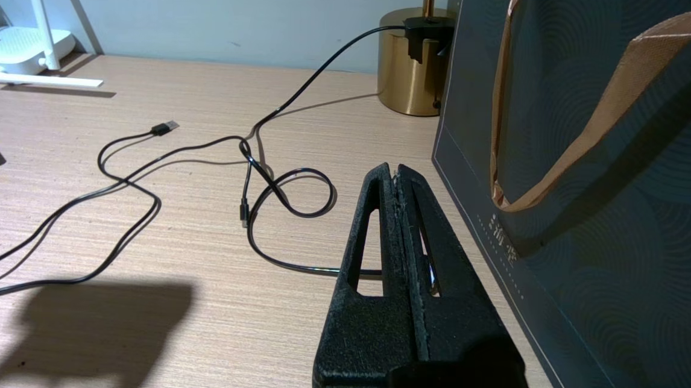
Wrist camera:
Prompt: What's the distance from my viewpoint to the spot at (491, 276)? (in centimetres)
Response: 37.4 centimetres

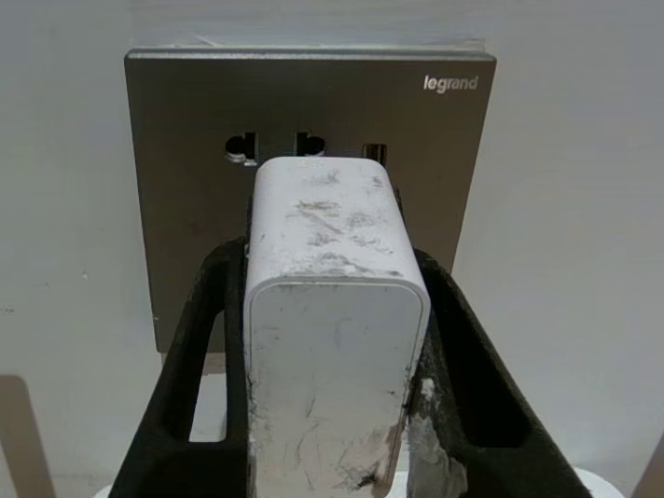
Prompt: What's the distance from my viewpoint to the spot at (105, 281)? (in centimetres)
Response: 17.1 centimetres

